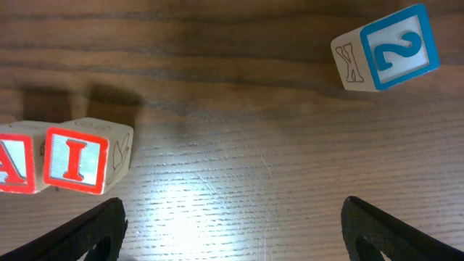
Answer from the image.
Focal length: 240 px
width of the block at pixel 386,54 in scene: 2.9 centimetres
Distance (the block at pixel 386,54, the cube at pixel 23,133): 16.9 centimetres
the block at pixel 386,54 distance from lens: 10.2 centimetres
